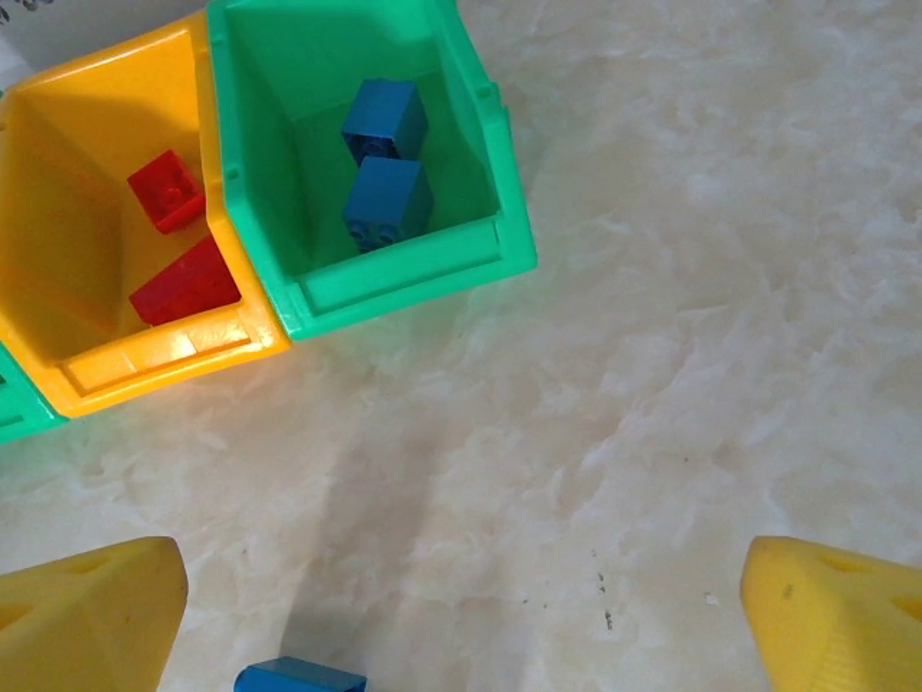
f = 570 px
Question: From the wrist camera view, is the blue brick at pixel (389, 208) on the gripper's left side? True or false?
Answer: true

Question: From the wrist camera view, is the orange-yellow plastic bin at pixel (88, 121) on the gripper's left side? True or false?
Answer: true

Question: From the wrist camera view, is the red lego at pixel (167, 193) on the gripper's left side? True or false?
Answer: true

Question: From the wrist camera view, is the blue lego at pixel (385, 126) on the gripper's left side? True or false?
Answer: true

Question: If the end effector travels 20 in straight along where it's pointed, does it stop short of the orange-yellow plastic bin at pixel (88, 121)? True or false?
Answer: false

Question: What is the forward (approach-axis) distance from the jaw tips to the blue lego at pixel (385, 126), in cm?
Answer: 25.0 cm

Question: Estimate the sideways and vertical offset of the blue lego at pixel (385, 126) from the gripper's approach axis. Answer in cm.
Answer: left: 3.9 cm, then up: 5.0 cm

